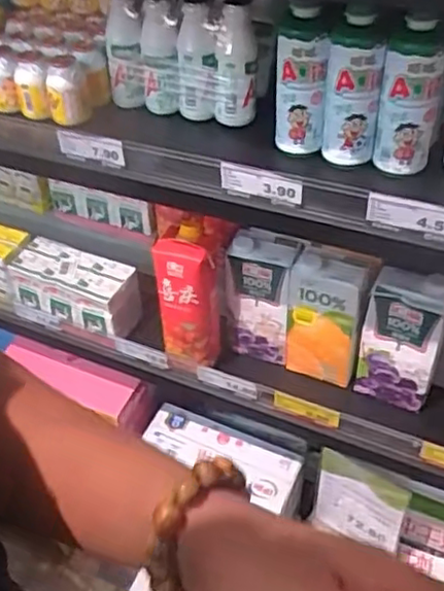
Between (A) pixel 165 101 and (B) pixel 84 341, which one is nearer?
(A) pixel 165 101

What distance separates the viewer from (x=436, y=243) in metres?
0.653

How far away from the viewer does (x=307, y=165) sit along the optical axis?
0.766m

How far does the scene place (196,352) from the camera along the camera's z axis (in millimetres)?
945

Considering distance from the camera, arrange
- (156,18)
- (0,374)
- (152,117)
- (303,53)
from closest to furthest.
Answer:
(0,374) → (303,53) → (156,18) → (152,117)

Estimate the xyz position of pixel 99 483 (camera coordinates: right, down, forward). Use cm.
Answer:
(-6.5, 9.9, 35.1)

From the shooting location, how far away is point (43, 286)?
99.4 cm

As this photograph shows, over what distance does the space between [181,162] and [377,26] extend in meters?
0.237

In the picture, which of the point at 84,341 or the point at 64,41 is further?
the point at 84,341

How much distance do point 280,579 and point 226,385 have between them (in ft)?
2.202

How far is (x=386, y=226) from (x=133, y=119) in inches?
15.50

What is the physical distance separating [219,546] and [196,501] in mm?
29

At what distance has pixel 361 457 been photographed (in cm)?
90.6

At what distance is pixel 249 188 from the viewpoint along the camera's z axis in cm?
70.3

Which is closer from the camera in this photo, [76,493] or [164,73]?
[76,493]

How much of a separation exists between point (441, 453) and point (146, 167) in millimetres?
505

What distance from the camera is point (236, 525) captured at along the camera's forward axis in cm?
30.4

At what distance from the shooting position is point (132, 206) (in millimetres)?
1003

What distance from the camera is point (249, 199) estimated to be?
0.710m

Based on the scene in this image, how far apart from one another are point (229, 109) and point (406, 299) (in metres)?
0.312

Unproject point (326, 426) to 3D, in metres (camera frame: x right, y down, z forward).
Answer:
(0.138, 0.175, 0.905)

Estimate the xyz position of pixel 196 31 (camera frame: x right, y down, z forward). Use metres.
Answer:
(-0.030, -0.308, 0.767)

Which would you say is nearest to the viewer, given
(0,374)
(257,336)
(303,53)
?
(0,374)
